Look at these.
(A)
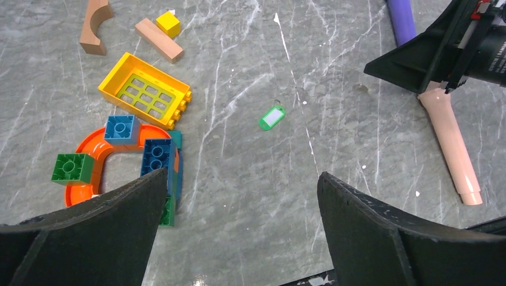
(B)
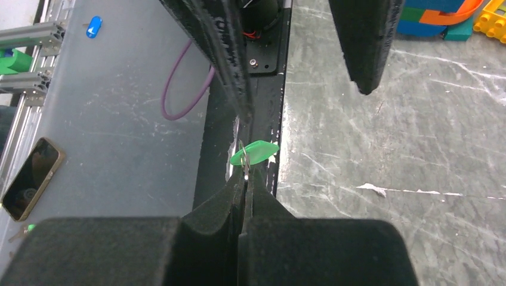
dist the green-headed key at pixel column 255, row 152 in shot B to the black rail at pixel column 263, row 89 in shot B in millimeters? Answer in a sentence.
The actual distance between the green-headed key at pixel column 255, row 152 in shot B and the black rail at pixel column 263, row 89 in shot B is close to 252 millimetres.
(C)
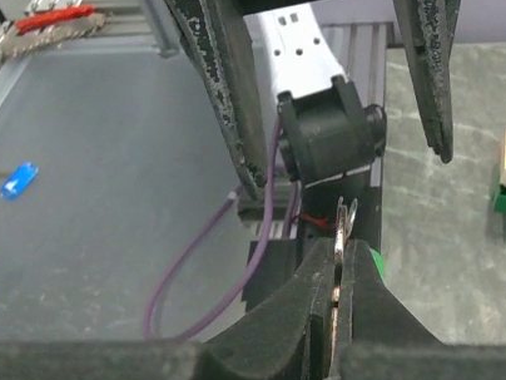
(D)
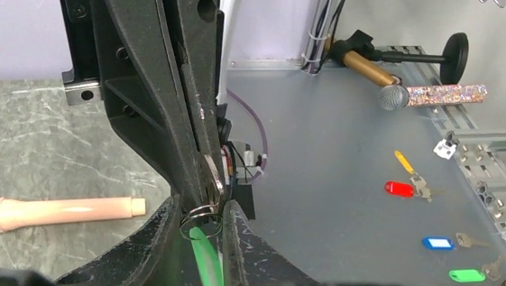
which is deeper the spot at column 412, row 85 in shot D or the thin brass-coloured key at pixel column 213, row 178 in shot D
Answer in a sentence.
From the camera's viewpoint, the farther of the spot at column 412, row 85 in shot D and the thin brass-coloured key at pixel column 213, row 178 in shot D is the spot at column 412, row 85 in shot D.
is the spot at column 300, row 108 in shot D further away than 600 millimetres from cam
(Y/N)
Y
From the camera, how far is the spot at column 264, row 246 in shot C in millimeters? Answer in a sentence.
Looking through the camera, the spot at column 264, row 246 in shot C is about 538 millimetres away.
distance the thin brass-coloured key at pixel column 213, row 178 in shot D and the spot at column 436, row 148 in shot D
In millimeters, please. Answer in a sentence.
Going straight from the thin brass-coloured key at pixel column 213, row 178 in shot D to the spot at column 436, row 148 in shot D covers 682 millimetres.
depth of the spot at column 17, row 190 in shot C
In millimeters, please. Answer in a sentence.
As far as I can tell, the spot at column 17, row 190 in shot C is 672 millimetres from the camera.
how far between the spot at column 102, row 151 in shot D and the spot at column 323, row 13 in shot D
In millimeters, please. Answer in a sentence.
Between the spot at column 102, row 151 in shot D and the spot at column 323, row 13 in shot D, the distance is 490 millimetres.
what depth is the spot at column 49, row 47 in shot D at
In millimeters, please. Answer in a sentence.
The spot at column 49, row 47 in shot D is at a depth of 760 millimetres.
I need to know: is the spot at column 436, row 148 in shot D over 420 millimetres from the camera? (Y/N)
Y
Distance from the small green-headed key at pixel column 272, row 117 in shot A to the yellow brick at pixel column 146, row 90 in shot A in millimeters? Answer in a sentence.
Taking depth into account, the yellow brick at pixel column 146, row 90 in shot A and the small green-headed key at pixel column 272, row 117 in shot A are 189 millimetres apart.
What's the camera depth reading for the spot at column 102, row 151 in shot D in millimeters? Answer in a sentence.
The distance from the camera to the spot at column 102, row 151 in shot D is 654 millimetres.
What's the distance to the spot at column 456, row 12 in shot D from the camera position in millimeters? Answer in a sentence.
The camera's distance to the spot at column 456, row 12 in shot D comes out to 1026 millimetres.
